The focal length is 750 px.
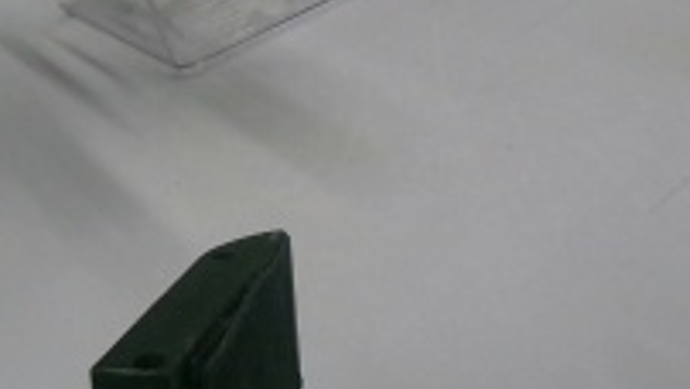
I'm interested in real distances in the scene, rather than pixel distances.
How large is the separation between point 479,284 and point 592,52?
141 mm

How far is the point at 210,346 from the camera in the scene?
7.5cm

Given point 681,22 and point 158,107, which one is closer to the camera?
point 681,22

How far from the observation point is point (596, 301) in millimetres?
194

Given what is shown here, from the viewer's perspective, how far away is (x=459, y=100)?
0.972 feet

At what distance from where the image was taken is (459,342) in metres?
0.195

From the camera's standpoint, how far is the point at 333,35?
0.369 m

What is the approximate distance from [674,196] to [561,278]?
0.051 m

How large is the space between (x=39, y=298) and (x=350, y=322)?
107mm

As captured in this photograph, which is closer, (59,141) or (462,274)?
(462,274)

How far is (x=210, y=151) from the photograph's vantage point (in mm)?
306

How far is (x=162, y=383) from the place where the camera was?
0.222 feet

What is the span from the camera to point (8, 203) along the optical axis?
308mm

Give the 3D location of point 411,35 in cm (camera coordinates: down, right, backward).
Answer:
(-7.3, 3.2, -35.2)

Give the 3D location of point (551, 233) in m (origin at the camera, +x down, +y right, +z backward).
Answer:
(0.012, 0.063, -0.221)

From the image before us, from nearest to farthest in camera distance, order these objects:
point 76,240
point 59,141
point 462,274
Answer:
1. point 462,274
2. point 76,240
3. point 59,141

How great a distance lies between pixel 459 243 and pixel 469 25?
15.4cm

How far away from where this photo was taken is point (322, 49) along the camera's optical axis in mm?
360

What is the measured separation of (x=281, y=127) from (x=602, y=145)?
12.7 cm

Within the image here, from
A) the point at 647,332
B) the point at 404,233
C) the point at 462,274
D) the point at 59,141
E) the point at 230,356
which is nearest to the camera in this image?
the point at 230,356

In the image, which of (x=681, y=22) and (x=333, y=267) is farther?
(x=681, y=22)

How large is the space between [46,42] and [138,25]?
0.081 metres

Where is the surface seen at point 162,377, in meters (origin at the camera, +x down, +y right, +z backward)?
(0.016, -0.016, -0.068)
